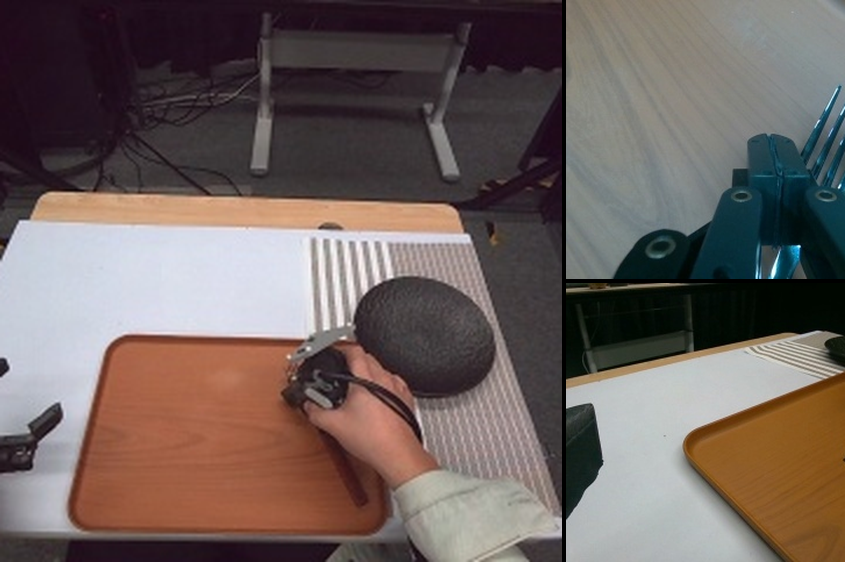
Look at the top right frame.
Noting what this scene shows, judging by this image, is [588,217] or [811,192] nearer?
[811,192]

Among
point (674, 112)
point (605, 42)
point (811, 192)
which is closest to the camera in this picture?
point (811, 192)

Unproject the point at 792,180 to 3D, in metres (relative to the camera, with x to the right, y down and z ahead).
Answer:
(0.025, 0.012, 0.071)

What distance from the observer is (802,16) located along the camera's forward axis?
13.0 centimetres

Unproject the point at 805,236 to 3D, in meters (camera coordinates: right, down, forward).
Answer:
(0.028, 0.027, 0.067)

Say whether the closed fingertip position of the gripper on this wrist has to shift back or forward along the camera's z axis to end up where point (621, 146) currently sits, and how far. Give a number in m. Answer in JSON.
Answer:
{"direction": "forward", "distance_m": 0.024}

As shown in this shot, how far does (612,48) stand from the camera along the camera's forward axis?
0.507 ft

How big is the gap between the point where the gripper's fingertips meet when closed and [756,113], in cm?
2.3

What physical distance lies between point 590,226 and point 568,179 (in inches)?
1.03

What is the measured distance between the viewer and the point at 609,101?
14.4 centimetres

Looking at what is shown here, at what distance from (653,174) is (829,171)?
80mm

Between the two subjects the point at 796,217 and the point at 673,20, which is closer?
the point at 796,217

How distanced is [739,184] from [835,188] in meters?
0.030

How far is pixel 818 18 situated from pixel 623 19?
0.372 ft

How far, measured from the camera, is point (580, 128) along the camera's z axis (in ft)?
0.468

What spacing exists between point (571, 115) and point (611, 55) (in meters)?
0.040

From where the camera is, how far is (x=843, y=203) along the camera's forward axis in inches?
2.34

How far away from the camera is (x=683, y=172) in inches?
4.77

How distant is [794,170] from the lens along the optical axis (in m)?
0.073

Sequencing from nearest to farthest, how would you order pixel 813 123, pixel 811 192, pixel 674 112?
pixel 811 192
pixel 813 123
pixel 674 112

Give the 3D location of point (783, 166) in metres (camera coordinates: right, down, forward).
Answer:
(0.024, 0.008, 0.075)

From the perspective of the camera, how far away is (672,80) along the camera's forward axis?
0.138 metres

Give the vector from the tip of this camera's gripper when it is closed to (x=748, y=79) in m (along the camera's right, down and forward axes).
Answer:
(-0.005, -0.037, 0.018)

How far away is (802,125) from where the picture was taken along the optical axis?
0.371 ft

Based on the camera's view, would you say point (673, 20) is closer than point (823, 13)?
No

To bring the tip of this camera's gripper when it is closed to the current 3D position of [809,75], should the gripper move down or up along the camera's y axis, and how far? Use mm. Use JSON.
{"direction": "up", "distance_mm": 39}

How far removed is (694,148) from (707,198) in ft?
0.081
